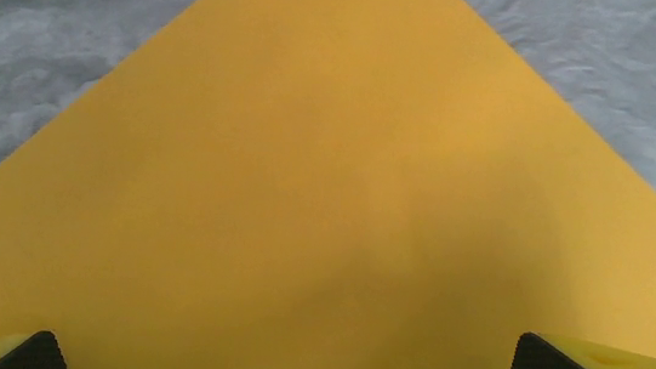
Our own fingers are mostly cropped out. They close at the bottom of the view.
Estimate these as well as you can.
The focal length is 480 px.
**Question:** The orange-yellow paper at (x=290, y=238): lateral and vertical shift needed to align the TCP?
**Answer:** right: 0.0 inches, then up: 0.7 inches

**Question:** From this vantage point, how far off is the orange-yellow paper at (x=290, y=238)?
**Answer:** 4.0 inches

